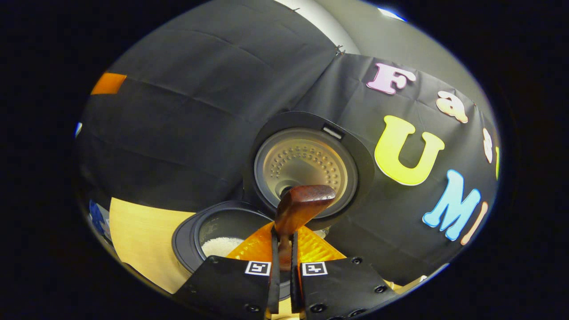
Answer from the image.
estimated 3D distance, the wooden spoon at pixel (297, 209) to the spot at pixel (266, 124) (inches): 6.9
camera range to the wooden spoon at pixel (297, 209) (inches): 3.1
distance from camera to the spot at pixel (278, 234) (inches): 4.1
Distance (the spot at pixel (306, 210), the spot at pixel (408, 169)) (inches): 25.4
